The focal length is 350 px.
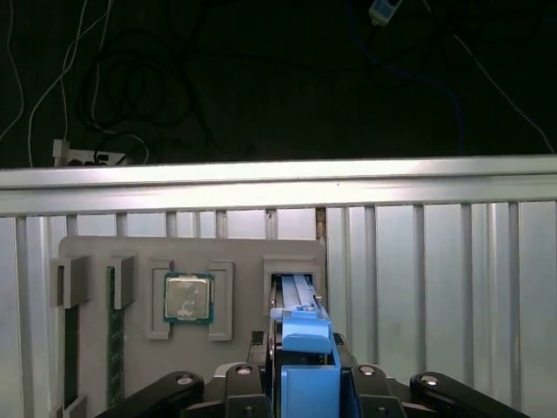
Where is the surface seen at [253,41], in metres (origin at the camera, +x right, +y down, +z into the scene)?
(-0.080, -0.557, 1.108)

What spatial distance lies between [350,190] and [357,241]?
1.66 inches

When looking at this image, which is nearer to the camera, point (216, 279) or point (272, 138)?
point (216, 279)

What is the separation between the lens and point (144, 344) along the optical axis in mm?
267

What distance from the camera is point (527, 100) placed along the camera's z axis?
1139 millimetres

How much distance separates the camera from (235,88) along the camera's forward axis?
43.65 inches

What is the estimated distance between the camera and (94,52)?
3.609 feet

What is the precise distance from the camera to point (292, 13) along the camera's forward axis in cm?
110.9

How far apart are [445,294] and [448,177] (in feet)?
0.32

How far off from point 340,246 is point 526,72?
4.130 feet

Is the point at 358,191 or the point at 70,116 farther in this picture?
the point at 70,116

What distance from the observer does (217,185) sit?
277 mm

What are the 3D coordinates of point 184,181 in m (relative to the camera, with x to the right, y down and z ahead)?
(-0.076, -0.026, 0.275)

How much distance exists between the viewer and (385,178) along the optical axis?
0.28m

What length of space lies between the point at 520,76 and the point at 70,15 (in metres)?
1.49

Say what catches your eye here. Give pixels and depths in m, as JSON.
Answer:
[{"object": "processor chip", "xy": [189, 297], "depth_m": 0.256}, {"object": "ribbed metal table", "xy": [435, 262], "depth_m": 0.283}, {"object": "disk", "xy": [306, 334], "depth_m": 0.129}, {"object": "grey fixture tray", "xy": [236, 252], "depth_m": 0.268}]

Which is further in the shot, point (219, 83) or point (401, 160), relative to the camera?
point (219, 83)

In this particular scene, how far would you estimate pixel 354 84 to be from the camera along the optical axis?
1120 millimetres
